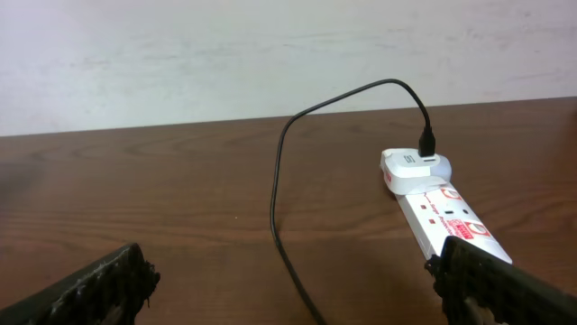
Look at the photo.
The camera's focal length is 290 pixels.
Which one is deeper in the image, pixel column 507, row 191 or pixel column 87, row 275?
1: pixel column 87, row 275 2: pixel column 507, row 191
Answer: 2
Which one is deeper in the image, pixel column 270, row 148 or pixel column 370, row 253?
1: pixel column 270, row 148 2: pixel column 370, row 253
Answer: 1
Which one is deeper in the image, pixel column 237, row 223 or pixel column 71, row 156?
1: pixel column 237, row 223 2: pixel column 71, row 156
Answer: 2
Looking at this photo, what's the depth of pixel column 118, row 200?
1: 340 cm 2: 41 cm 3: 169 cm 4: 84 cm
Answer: 2
